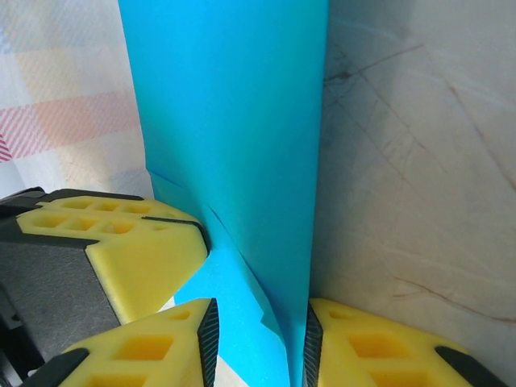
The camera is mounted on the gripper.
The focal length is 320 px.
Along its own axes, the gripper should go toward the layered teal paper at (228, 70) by 0.8 centimeters left and 6.5 centimeters up.
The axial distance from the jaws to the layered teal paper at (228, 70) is 1.7 centimeters.
